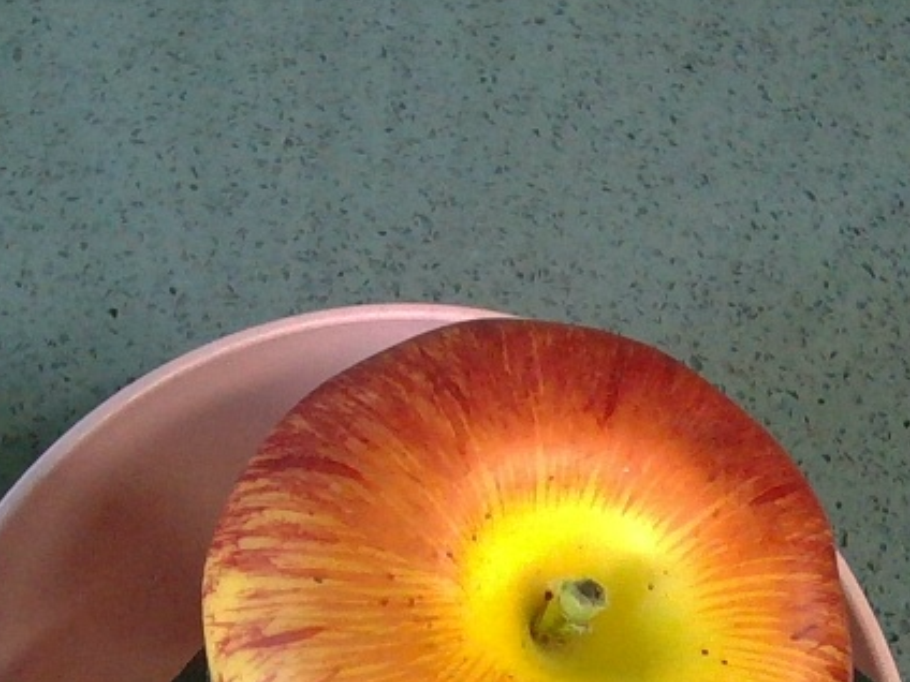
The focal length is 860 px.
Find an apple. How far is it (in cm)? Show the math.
Position in the image: (526, 620)
Opposite edges: (207, 644), (848, 644)
Size in the image = 848 - 207 = 641 px
Actual size ≈ 5.9 cm
Distance = focal length × actual size / size in the image = 860 × 5.9 / 641 = 7.9 cm
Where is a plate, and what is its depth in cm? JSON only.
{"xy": [63, 620], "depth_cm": 12.3}
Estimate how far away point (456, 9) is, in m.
0.257
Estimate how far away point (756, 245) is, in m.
0.224
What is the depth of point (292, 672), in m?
0.074
